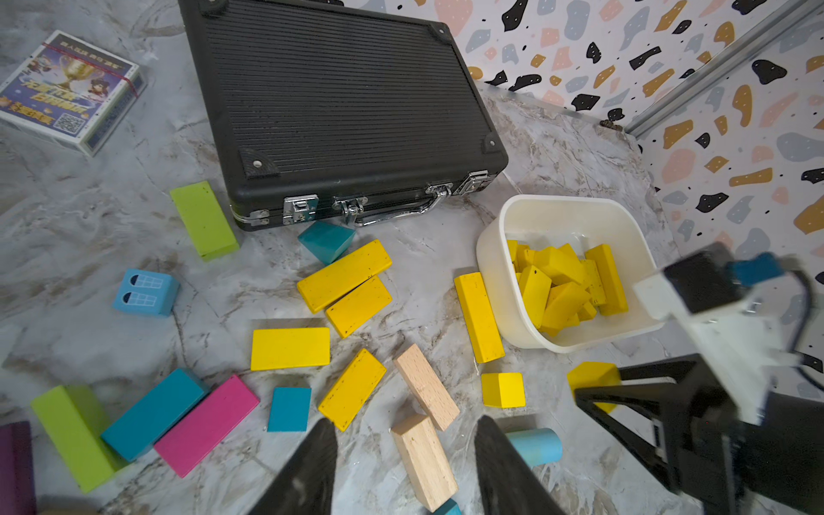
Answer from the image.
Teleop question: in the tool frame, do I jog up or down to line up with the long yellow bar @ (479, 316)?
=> Down.
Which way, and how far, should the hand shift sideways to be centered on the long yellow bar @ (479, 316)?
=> 7.9 centimetres right.
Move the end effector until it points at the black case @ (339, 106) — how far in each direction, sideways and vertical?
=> 6.4 centimetres left, then 9.2 centimetres up.
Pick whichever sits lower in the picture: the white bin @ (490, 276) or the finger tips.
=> The finger tips.
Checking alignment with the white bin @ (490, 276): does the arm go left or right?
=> Right.
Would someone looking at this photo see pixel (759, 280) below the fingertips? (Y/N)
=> N.
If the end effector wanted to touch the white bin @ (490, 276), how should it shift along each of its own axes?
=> 9.2 centimetres right, then 6.3 centimetres down, then 21.6 centimetres forward.
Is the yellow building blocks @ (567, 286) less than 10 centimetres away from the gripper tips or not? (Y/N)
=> N.
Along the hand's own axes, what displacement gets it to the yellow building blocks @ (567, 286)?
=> 17.8 centimetres right, then 7.3 centimetres down, then 21.4 centimetres forward.
